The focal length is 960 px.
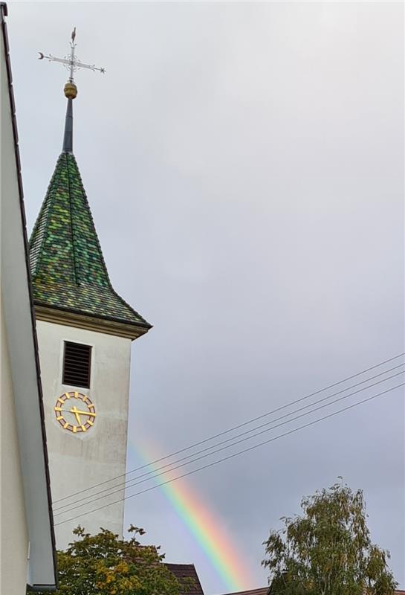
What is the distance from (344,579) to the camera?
79.5 ft

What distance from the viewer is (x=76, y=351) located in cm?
3122

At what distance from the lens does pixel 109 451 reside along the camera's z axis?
3028 centimetres

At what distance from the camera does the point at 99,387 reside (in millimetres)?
31250

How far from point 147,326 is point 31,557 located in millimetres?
23488

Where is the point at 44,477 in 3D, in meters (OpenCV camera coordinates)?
(-1.34, 1.52, 8.10)

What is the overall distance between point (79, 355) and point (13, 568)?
23.9 m

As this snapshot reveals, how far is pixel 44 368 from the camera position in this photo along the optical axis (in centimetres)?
3034

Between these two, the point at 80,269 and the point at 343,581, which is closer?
the point at 343,581

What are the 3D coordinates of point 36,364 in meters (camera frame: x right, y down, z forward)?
(-1.30, 0.52, 7.45)

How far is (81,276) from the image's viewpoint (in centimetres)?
3259

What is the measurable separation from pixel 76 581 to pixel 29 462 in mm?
12512

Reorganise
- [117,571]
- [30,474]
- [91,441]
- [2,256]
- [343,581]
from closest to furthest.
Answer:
[2,256] → [30,474] → [117,571] → [343,581] → [91,441]

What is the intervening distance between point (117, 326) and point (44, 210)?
556 centimetres

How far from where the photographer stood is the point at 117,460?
99.4 ft

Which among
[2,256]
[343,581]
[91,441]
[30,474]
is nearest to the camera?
[2,256]

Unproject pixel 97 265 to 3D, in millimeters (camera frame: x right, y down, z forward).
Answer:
(-3687, -1138, 33656)

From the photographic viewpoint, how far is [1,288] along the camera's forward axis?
22.6 ft

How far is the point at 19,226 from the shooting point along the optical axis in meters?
6.71

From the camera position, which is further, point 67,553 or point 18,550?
point 67,553

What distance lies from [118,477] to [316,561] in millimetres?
7664

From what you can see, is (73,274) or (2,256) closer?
(2,256)

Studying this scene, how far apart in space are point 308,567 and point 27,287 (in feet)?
65.7
